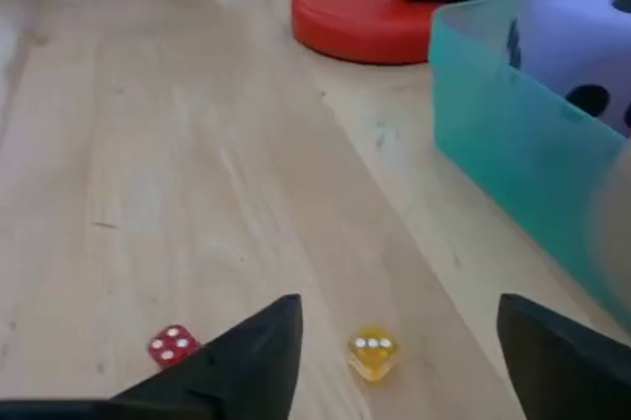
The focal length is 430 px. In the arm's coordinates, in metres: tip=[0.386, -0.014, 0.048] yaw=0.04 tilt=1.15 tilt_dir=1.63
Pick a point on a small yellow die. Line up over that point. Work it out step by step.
Small yellow die: pixel (372, 346)
Spot straight below the gripper: (393, 401)
Error right in the image ≈ -0.007 m
Error up in the image ≈ 0.020 m
Image right, in the arm's axes = (cos(yaw), sin(yaw)) = (cos(0.04), sin(0.04)) = (0.999, 0.040)
Image up, in the arm's axes = (-sin(yaw), cos(yaw)) = (-0.040, 0.999)
Move = error right * image right + error up * image up = -0.007 * (0.999, 0.040) + 0.020 * (-0.040, 0.999) = (-0.008, 0.020) m
Goal = tip + move = (0.386, -0.014) + (-0.008, 0.020) = (0.378, 0.006) m
Distance to move = sqrt((-0.008)^2 + 0.020^2) = 0.022 m
Already lined up (within 0.02 m)? 0.022 >= 0.02, so no
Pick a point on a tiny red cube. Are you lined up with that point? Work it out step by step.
Tiny red cube: pixel (173, 344)
Spot straight below the gripper: (393, 401)
Error right in the image ≈ -0.080 m
Error up in the image ≈ 0.019 m
Image right, in the arm's axes = (cos(yaw), sin(yaw)) = (cos(0.04), sin(0.04)) = (0.999, 0.040)
Image up, in the arm's axes = (-sin(yaw), cos(yaw)) = (-0.040, 0.999)
Move = error right * image right + error up * image up = -0.080 * (0.999, 0.040) + 0.019 * (-0.040, 0.999) = (-0.081, 0.016) m
Goal = tip + move = (0.386, -0.014) + (-0.081, 0.016) = (0.305, 0.002) m
Distance to move = sqrt((-0.081)^2 + 0.016^2) = 0.083 m
Lined up (within 0.02 m)? 0.083 >= 0.02, so no
